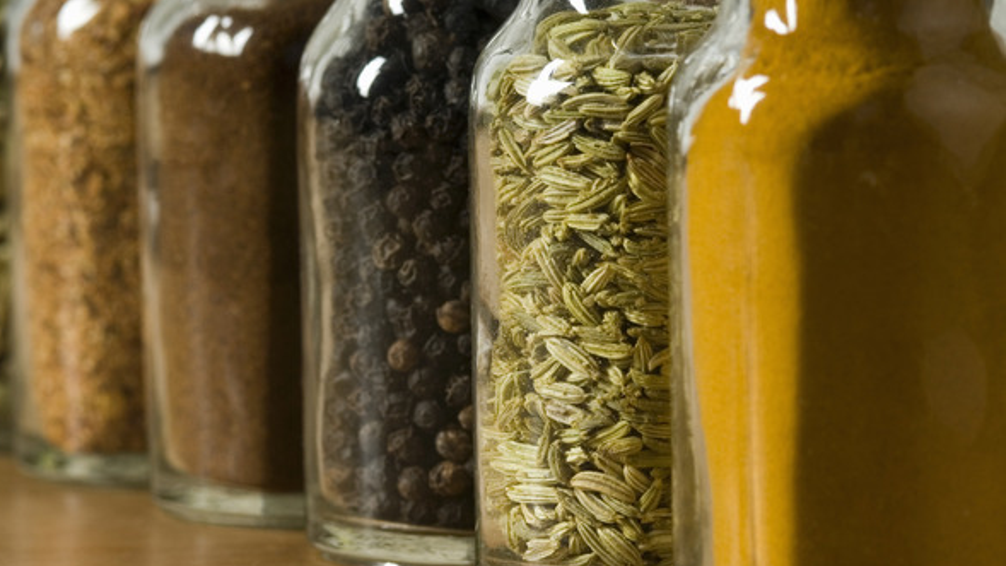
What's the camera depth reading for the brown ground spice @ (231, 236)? 51 cm.
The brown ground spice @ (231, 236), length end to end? 7 cm.
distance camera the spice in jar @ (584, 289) 44 cm.
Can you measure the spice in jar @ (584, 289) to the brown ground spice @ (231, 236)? 8 cm.
